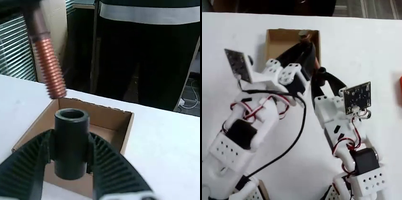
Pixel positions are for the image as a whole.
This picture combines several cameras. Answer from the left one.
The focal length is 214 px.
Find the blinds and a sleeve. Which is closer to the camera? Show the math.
Blinds: pixel (9, 43), depth: about 104.0 cm
Sleeve: pixel (71, 143), depth: about 12.5 cm
Comparison: 12.5 < 104.0
Answer: sleeve
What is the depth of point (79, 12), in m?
1.494
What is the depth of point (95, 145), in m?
0.119
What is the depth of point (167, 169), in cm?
34.7
